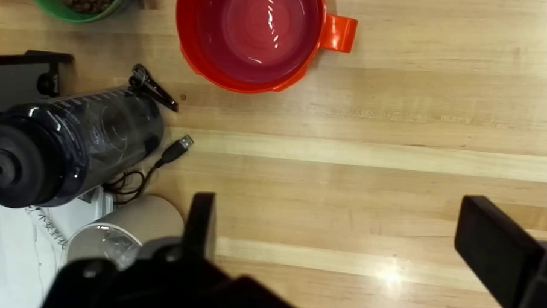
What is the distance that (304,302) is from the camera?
547 millimetres

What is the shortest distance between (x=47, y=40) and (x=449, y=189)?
0.50m

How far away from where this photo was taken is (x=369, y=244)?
1.686 feet

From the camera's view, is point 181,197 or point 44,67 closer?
point 44,67

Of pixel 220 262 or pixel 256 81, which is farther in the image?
pixel 220 262

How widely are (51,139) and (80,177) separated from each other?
0.125ft

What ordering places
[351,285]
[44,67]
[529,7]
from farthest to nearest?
1. [351,285]
2. [44,67]
3. [529,7]

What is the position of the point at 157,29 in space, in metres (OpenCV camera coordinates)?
(-0.131, -0.140, 0.500)

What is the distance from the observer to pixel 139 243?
17.22 inches

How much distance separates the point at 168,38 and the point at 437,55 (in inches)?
11.38

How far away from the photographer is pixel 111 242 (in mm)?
489

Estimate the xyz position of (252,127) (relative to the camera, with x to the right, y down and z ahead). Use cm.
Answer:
(-2.4, -3.0, 50.7)

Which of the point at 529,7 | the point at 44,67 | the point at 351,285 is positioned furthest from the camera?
the point at 351,285

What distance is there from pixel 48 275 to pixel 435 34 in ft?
1.81

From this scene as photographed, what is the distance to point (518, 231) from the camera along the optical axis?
0.13 m

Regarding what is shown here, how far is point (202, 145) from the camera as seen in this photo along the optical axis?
1.718 ft

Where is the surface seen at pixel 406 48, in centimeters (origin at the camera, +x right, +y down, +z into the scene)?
(13.5, -10.7, 45.7)

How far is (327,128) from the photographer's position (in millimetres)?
491

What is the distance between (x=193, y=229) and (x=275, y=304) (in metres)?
0.05

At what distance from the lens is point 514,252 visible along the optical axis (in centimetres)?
12.8

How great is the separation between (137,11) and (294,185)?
266 mm

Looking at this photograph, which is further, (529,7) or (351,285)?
(351,285)

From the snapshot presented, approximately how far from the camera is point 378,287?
52.4cm
